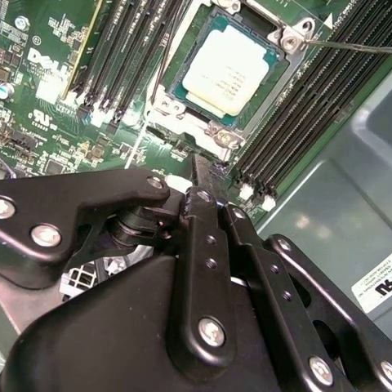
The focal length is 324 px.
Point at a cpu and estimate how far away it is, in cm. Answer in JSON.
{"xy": [228, 70], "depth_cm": 19.7}
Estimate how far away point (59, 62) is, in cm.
20.4
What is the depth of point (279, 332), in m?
0.07
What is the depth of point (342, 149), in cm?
21.5
